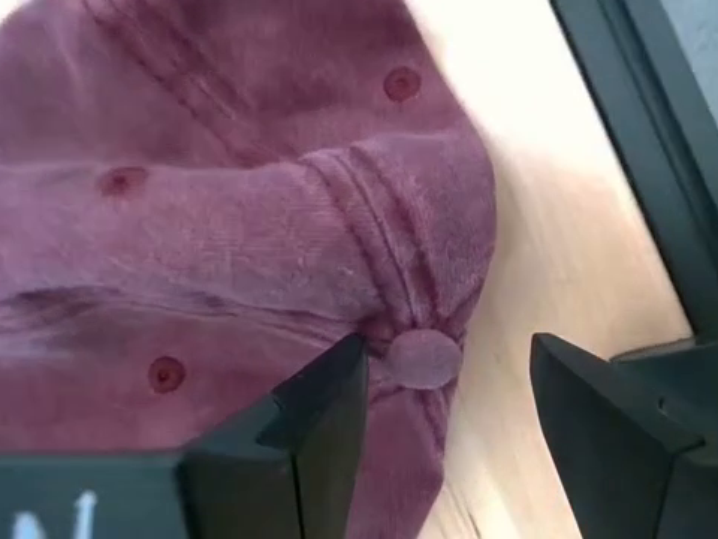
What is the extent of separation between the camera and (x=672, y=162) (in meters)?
0.11

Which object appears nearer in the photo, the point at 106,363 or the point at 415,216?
the point at 415,216

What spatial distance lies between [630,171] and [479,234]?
39 mm

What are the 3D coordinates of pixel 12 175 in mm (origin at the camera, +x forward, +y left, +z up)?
(118, 78, 21)

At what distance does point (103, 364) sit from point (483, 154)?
0.10 m

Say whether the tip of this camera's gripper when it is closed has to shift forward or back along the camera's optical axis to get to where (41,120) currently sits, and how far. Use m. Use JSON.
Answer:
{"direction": "forward", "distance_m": 0.020}

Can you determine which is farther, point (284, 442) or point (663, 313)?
point (663, 313)

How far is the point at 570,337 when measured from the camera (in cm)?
11.7

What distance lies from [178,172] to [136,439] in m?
0.07

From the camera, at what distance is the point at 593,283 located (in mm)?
114

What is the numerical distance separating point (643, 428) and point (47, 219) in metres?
0.12

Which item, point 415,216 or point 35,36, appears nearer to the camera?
point 415,216

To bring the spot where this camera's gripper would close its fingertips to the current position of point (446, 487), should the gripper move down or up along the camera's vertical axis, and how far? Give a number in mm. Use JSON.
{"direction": "down", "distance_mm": 41}

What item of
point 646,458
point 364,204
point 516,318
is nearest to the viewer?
point 646,458

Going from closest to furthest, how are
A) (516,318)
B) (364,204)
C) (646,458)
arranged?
1. (646,458)
2. (364,204)
3. (516,318)

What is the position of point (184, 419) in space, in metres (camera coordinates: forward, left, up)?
(0.124, 0.043, -0.037)

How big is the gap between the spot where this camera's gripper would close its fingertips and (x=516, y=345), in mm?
25

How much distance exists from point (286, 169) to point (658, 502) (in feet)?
0.29

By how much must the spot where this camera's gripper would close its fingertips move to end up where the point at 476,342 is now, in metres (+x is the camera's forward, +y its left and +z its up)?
(0.019, -0.010, 0.001)

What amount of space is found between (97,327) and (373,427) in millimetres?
71

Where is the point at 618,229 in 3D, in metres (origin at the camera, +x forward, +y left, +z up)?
(0.110, -0.062, 0.010)

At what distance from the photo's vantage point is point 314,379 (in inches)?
3.19

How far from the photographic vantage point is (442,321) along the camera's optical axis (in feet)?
0.36

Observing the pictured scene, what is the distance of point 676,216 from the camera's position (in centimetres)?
10.5

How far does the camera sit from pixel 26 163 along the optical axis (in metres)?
0.12

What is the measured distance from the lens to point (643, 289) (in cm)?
10.9

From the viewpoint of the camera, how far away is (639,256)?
4.29 inches
